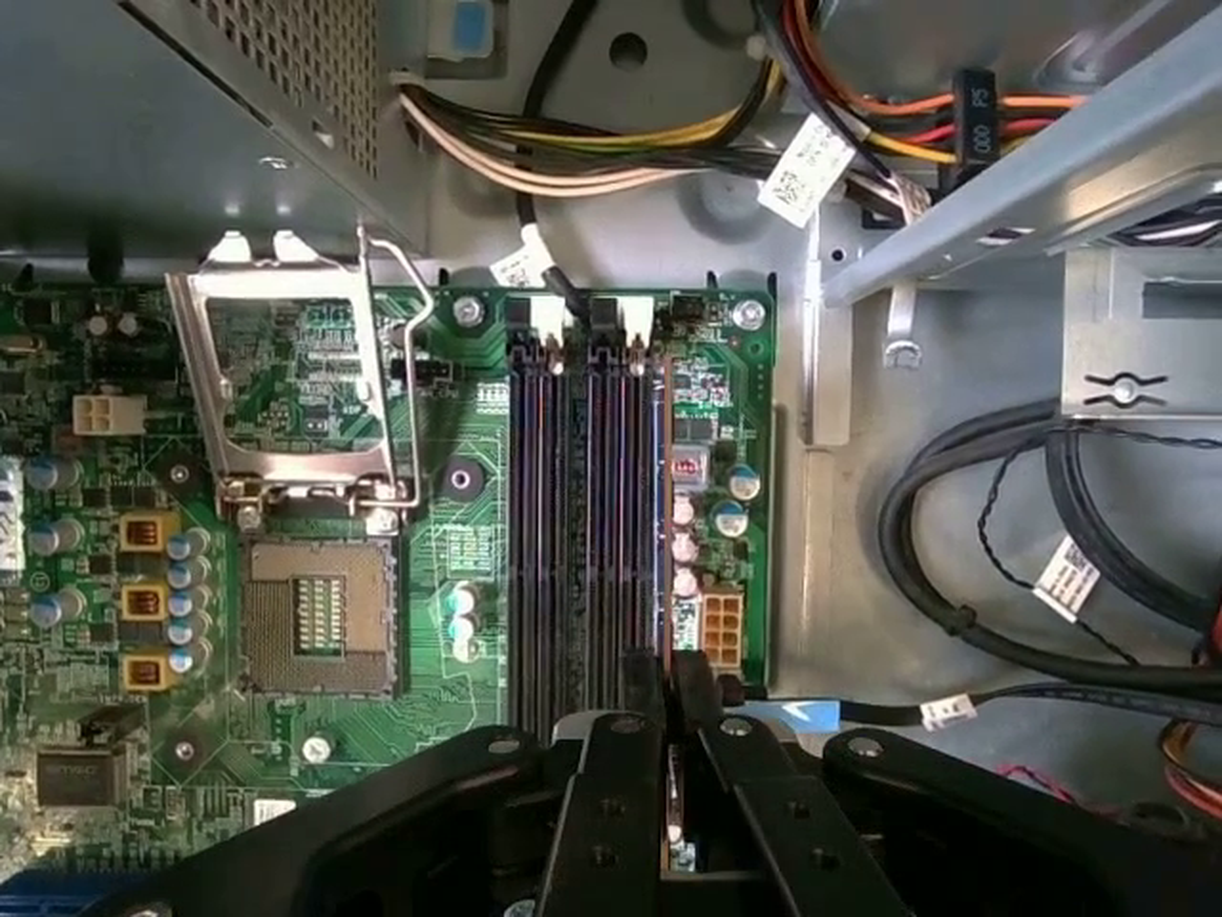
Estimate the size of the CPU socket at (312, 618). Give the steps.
Real size ≈ 4.0 cm
Endpoints: (243, 618), (396, 618)
Size in pixels = 396 - 243 = 153 px
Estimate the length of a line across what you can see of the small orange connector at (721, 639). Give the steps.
Real size ≈ 1.9 cm
Endpoints: (721, 669), (723, 593)
Size in pixels = √((723 - 721)² + (669 - 593)²) = 76 px
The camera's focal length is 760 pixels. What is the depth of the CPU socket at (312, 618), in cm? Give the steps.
Distance from the camera = focal length × real size / size in pixels = 760 × 4.0 / 153 = 19.9 cm
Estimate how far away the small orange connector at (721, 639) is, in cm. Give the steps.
Distance from the camera = focal length × real size / size in pixels = 760 × 1.9 / 76 = 19.0 cm
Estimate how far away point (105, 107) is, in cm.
10.4
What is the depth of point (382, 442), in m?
0.18
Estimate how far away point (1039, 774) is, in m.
0.21
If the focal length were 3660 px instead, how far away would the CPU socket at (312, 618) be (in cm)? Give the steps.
Distance from the camera = focal length × real size / size in pixels = 3660 × 4.0 / 153 = 95.7 cm
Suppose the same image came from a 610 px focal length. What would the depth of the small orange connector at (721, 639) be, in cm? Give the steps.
Distance from the camera = focal length × real size / size in pixels = 610 × 1.9 / 76 = 15.2 cm
